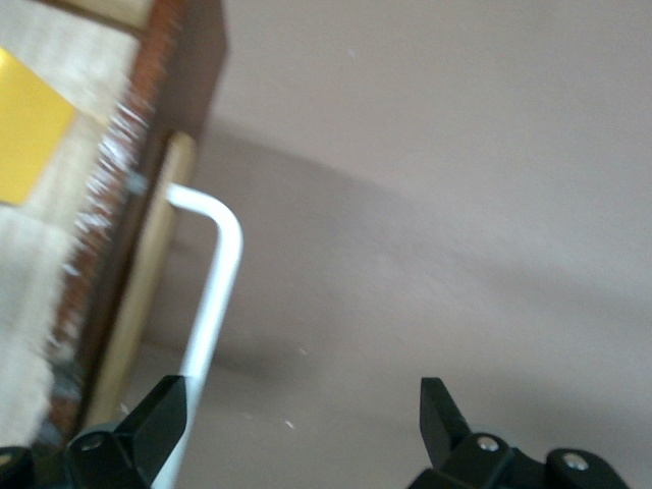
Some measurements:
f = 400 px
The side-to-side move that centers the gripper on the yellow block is eleven centimetres left.
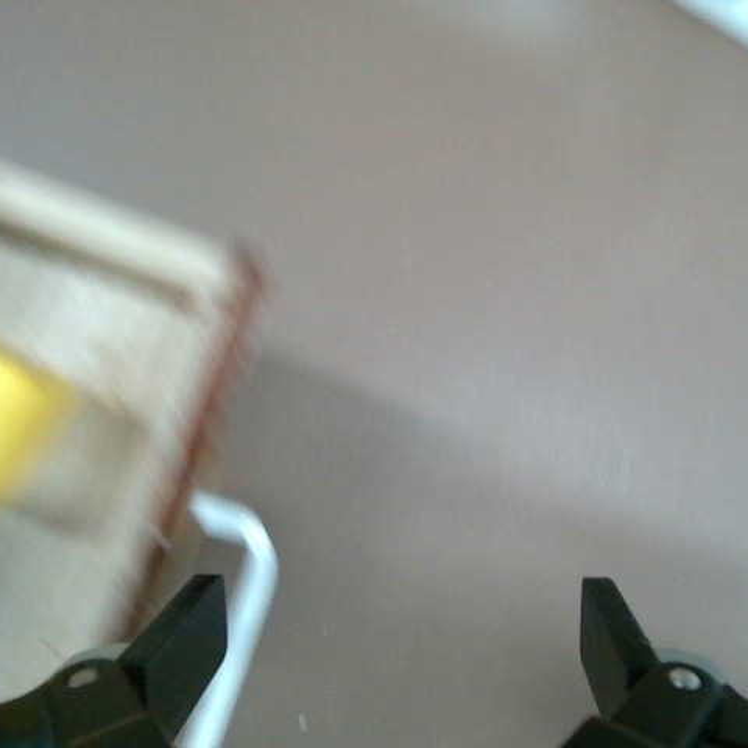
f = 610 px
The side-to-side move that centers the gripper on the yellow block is eleven centimetres left.
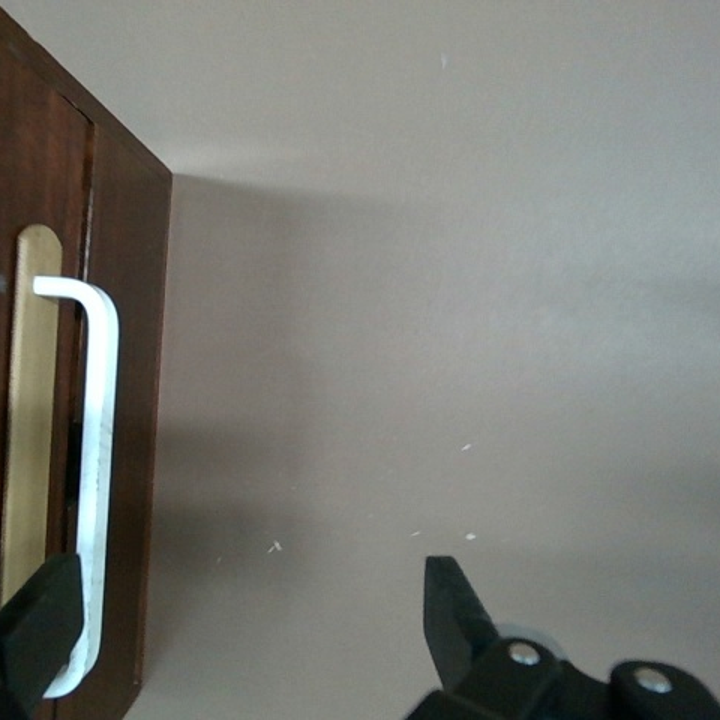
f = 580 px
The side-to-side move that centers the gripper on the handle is six centimetres left.
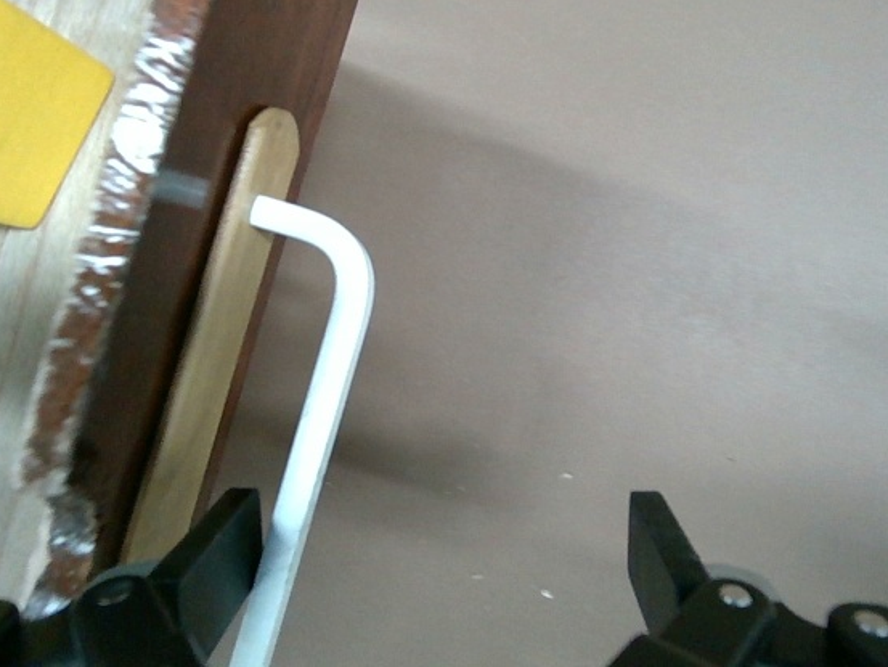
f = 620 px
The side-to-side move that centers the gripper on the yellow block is twelve centimetres left.
